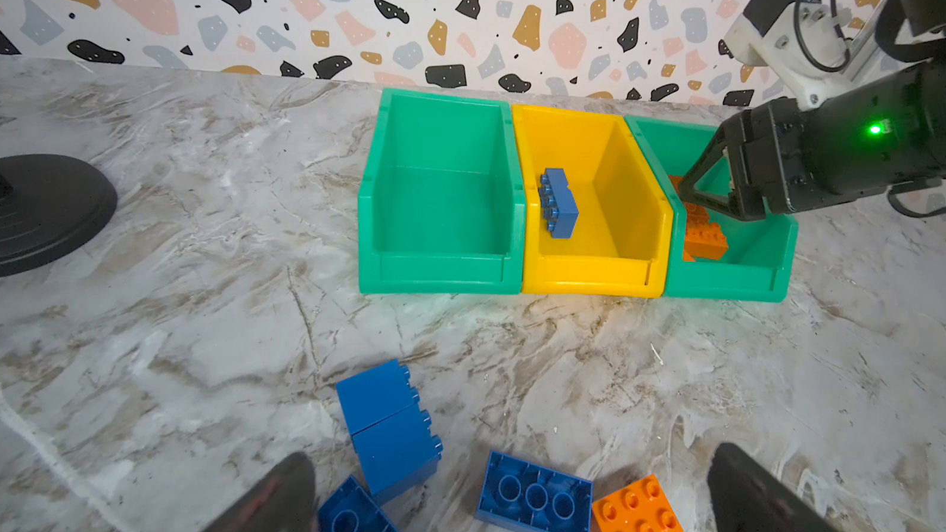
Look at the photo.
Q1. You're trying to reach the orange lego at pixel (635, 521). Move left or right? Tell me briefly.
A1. Right, no doubt.

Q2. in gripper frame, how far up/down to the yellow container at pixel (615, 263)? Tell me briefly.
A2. The gripper should go 7.1 cm down.

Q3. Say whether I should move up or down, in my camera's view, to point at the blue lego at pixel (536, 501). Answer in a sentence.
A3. Shift down, then it points at the blue lego at pixel (536, 501).

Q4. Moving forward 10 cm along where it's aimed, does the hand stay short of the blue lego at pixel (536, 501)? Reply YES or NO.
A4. NO

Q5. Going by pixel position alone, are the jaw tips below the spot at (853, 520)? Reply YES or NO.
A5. NO.

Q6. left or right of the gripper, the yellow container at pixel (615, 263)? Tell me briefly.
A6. Looks like right.

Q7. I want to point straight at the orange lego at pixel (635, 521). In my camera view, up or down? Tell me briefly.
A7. Should be down.

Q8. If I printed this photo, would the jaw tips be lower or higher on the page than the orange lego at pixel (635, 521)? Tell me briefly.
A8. The jaw tips are higher in the photo.

